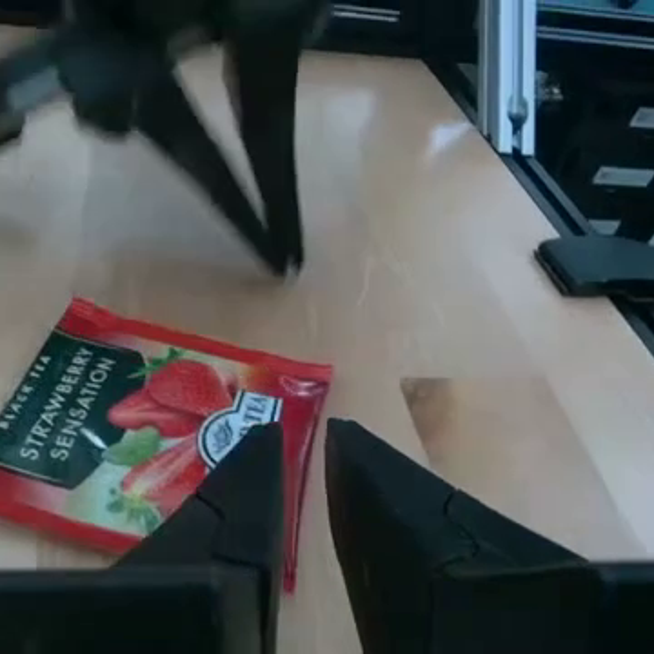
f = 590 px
The distance separating the red strawberry tea packet at column 91, row 460 from the fingertips is five centimetres.
